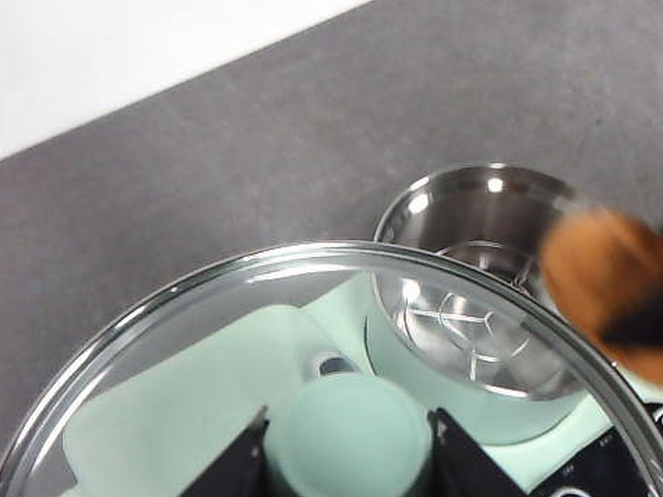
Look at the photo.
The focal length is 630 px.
(1) Relative to the camera, is the pot at (478, 295) nearer than the point at (191, 214)? Answer yes or no.
Solution: Yes
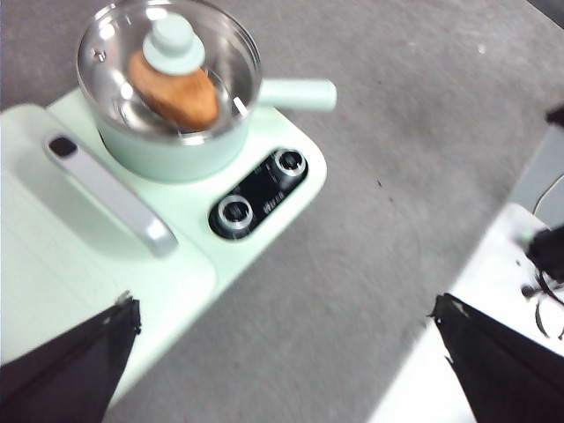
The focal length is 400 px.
(2) Relative to the camera, is the point at (214, 114) nearer than the point at (327, 350)? Answer yes or no.
Solution: Yes
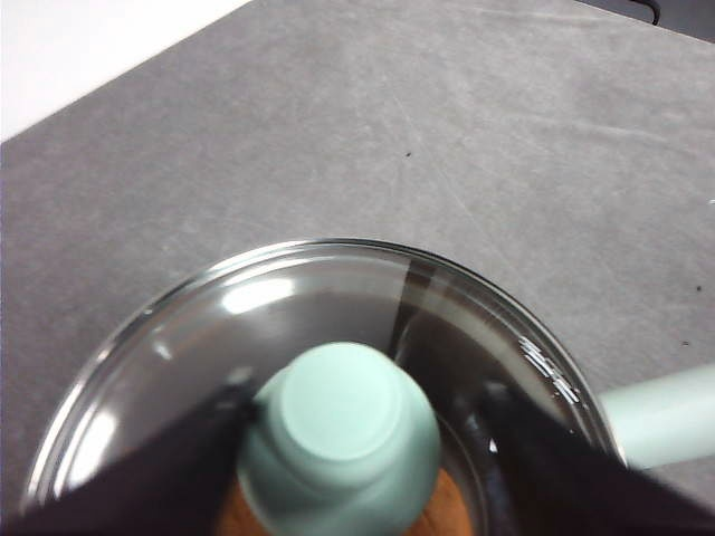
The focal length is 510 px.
(3) Relative to the camera, is the point at (591, 243) nearer than the knob at (341, 430)? Answer yes or no.
Solution: No
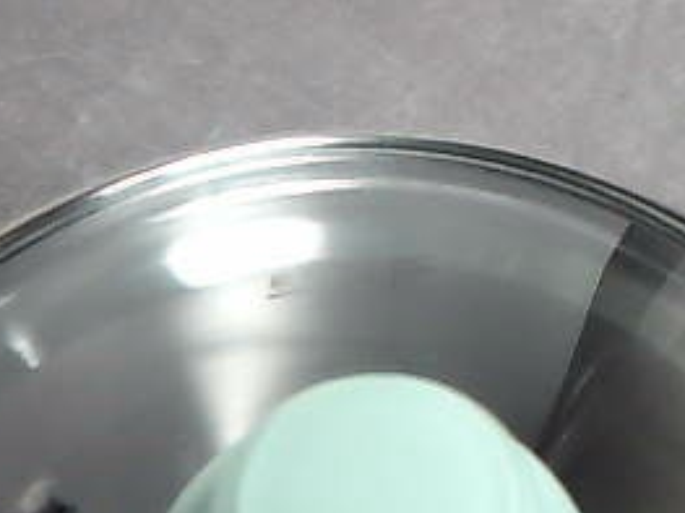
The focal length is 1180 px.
(4) Relative to the camera, is the point at (175, 394) nearer than the point at (548, 9)? Answer yes or no.
Solution: Yes
